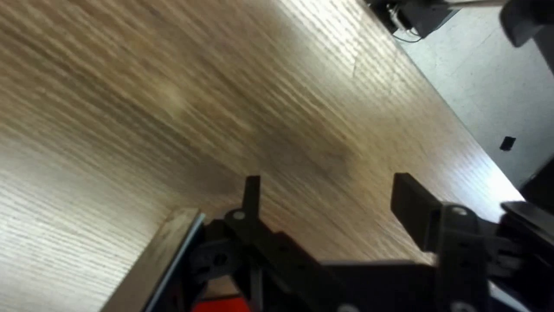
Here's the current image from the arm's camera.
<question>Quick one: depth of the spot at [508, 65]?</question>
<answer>94.1 cm</answer>
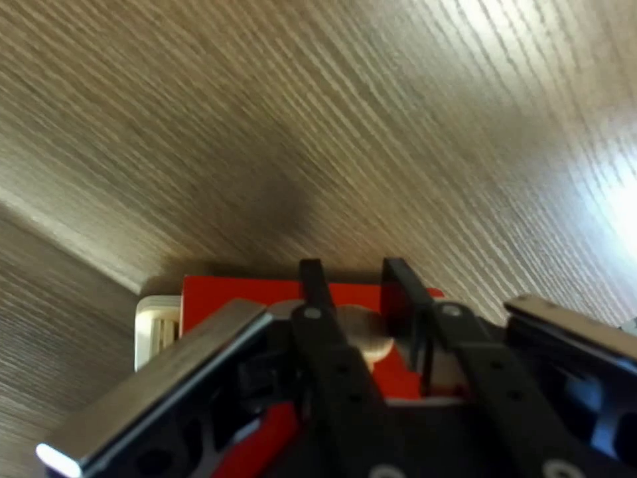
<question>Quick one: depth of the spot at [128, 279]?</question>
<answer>21.0 cm</answer>
